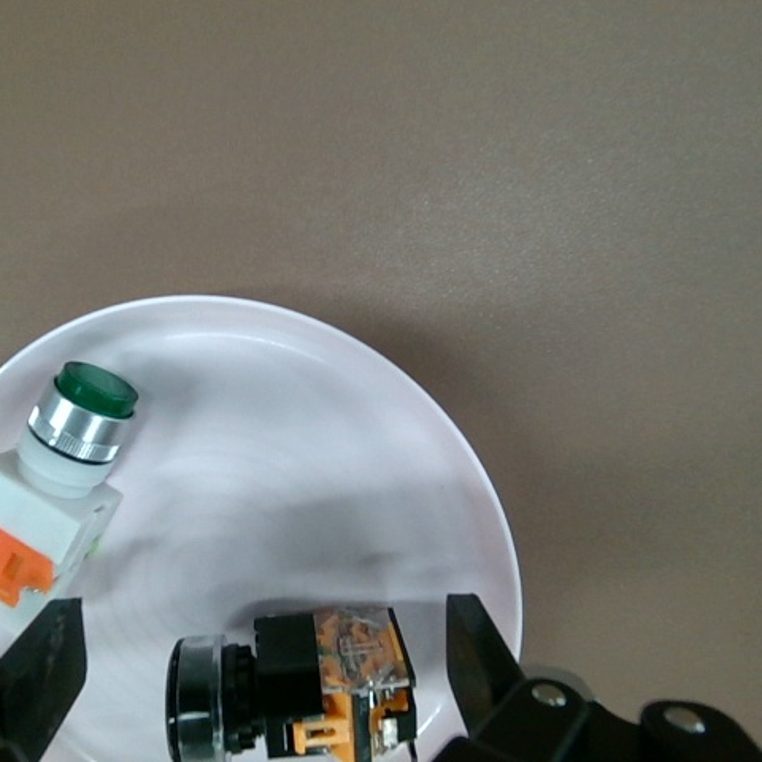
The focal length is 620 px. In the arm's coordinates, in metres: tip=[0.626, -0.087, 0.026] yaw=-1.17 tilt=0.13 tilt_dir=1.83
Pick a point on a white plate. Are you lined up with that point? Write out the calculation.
White plate: at (292, 477)
Spot straight below the gripper: (282, 561)
Error right in the image ~ 0.004 m
Error up in the image ~ 0.028 m
Image right, in the arm's axes = (cos(yaw), sin(yaw)) = (cos(-1.17), sin(-1.17)) = (0.390, -0.921)
Image up, in the arm's axes = (-sin(yaw), cos(yaw)) = (0.921, 0.390)
Move = error right * image right + error up * image up = 0.004 * (0.390, -0.921) + 0.028 * (0.921, 0.390) = (0.027, 0.007) m
New position = tip + move = (0.626, -0.087) + (0.027, 0.007) = (0.653, -0.080) m
Length of the move = sqrt(0.027**2 + 0.007**2) = 0.028 m
Lined up (within 0.02 m)? 0.028 >= 0.02, so no
